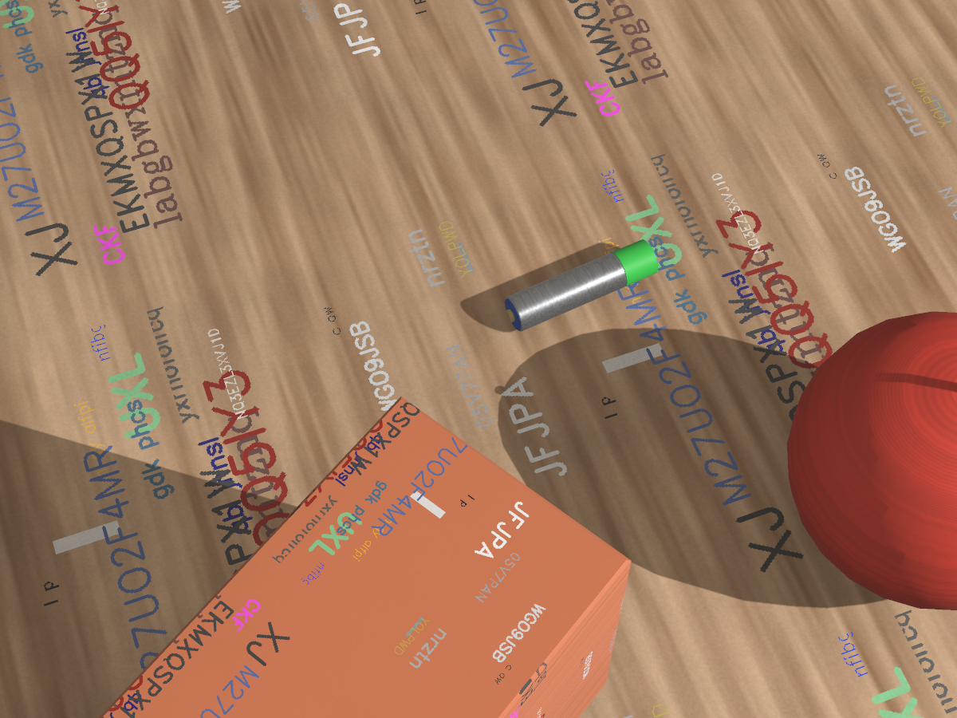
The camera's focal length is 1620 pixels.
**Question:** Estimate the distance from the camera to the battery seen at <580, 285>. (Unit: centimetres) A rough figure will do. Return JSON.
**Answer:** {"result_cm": 45}

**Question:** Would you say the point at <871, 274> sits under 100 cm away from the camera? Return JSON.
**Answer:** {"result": true}

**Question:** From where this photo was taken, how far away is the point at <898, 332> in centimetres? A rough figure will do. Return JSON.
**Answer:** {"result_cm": 39}

